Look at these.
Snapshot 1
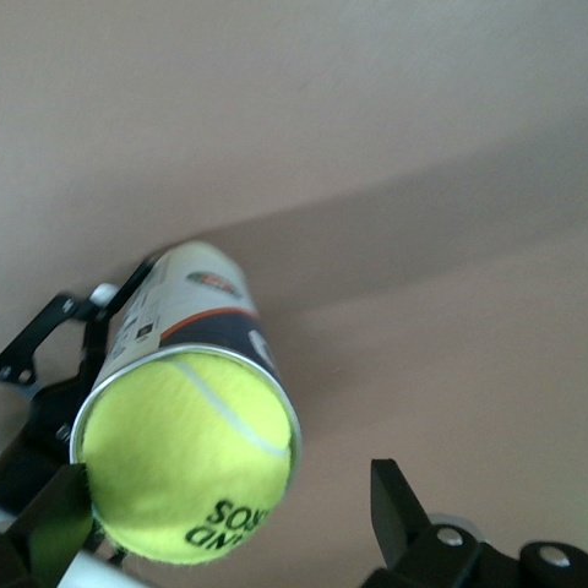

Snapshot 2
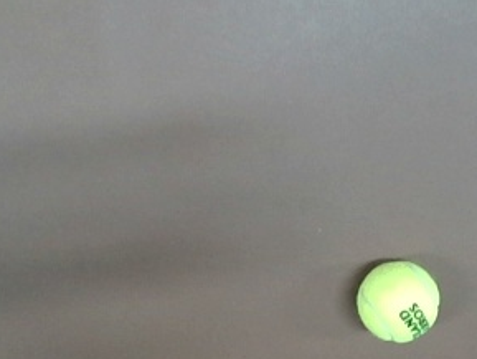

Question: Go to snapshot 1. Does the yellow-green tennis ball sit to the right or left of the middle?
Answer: left

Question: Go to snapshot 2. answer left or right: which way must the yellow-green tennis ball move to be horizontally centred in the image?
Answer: left

